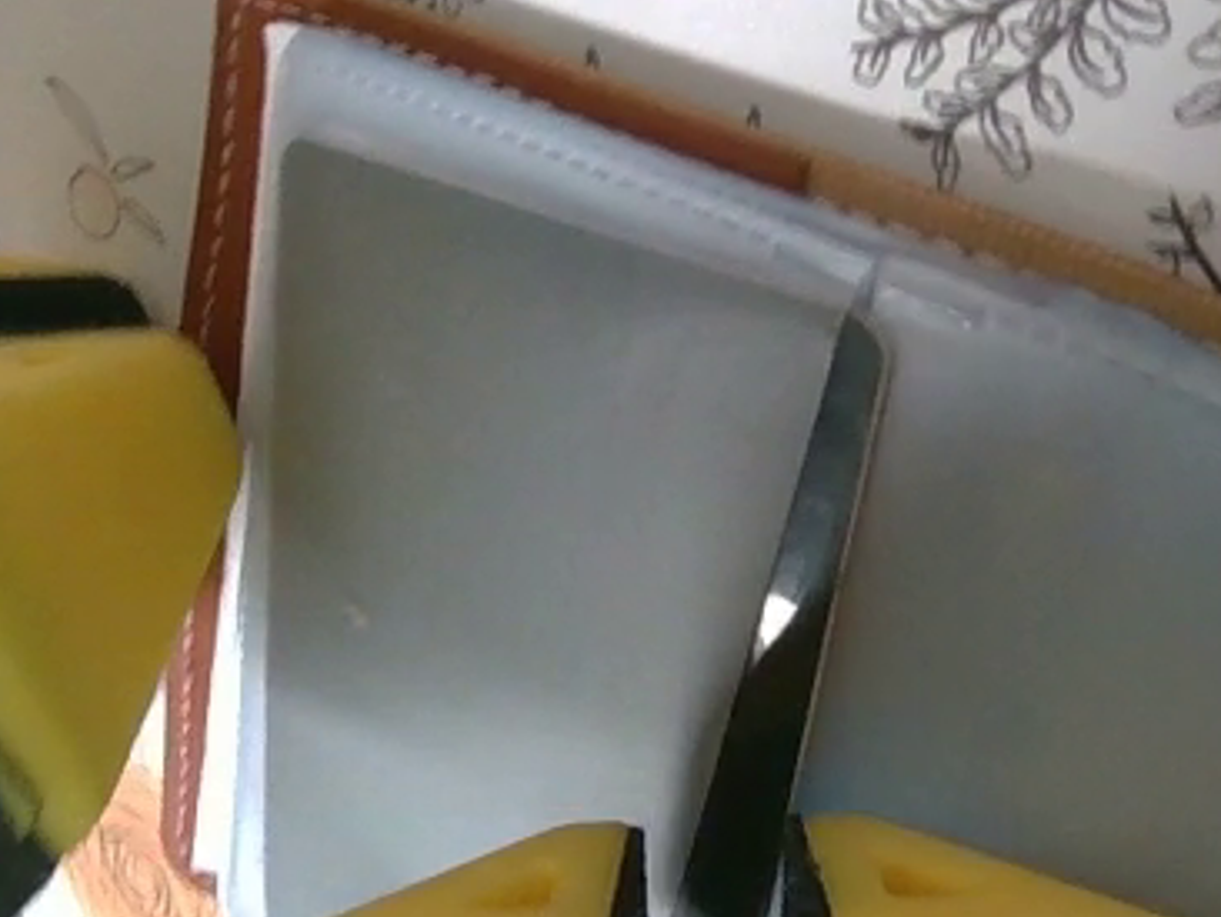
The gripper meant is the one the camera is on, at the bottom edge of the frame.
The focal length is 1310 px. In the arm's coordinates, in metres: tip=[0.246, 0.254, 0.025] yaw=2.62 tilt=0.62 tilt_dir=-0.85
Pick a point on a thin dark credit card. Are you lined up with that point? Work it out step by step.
Thin dark credit card: at (795, 588)
Spot straight below the gripper: (787, 811)
Offset right in the picture ~ -0.001 m
Offset up in the picture ~ 0.017 m
Picture right, in the arm's axes = (cos(yaw), sin(yaw)) = (cos(2.62), sin(2.62)) = (-0.867, 0.498)
Picture up, in the arm's axes = (-sin(yaw), cos(yaw)) = (-0.498, -0.867)
Move = offset right * picture right + offset up * picture up = -0.001 * (-0.867, 0.498) + 0.017 * (-0.498, -0.867) = (-0.008, -0.015) m
Goal = tip + move = (0.246, 0.254) + (-0.008, -0.015) = (0.238, 0.239) m
Length of the move = sqrt((-0.008)**2 + (-0.015)**2) = 0.017 m
Lined up (within 0.02 m)? 0.017 < 0.02, so yes
